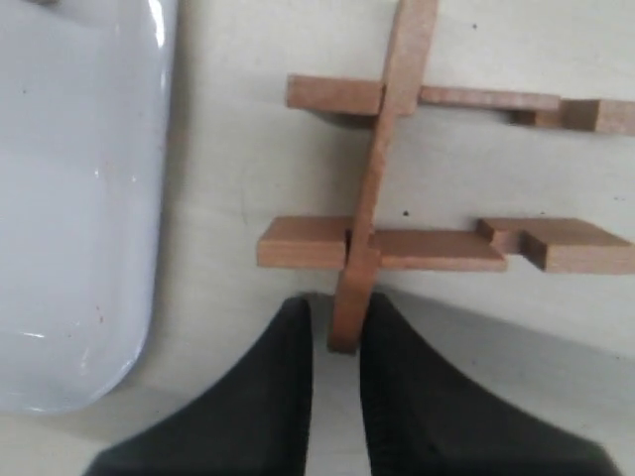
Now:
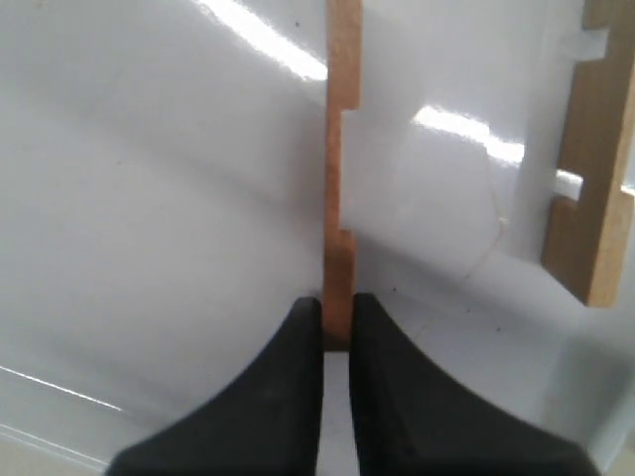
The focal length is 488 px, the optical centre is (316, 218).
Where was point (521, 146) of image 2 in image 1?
out of view
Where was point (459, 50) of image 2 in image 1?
out of view
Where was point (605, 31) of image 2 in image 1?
out of view
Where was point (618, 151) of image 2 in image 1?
out of view
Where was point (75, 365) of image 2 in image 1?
out of view
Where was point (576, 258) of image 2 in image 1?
out of view
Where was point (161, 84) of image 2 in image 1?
out of view
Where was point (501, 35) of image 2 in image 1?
out of view
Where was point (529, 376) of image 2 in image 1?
[80, 146]
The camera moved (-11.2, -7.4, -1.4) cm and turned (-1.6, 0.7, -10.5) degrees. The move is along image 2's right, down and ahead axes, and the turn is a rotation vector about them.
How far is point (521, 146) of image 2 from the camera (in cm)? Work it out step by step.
In image 1: out of view, so can't triangulate
Estimated depth ≈ 12.0 cm
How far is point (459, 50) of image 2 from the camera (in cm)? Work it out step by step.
In image 1: out of view, so can't triangulate
Estimated depth ≈ 11.6 cm
